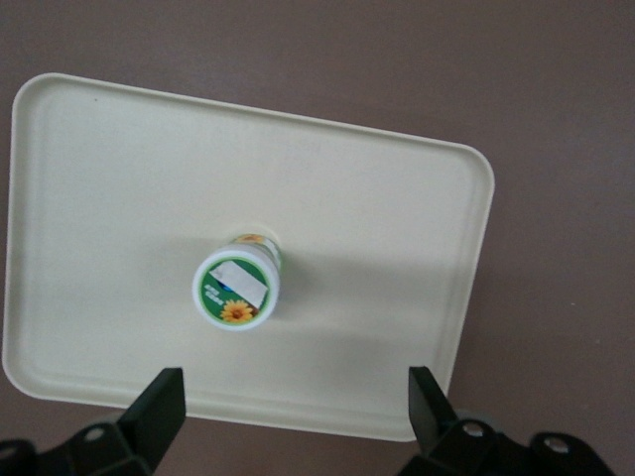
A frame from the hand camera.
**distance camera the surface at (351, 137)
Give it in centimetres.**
roughly 31.4cm

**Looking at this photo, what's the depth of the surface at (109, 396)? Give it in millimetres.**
roughly 334mm

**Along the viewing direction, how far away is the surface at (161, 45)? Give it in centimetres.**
roughly 29.8cm

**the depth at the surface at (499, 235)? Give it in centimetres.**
roughly 33.5cm

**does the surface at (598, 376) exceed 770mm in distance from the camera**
nope

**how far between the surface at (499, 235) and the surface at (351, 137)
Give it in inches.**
roughly 6.1in

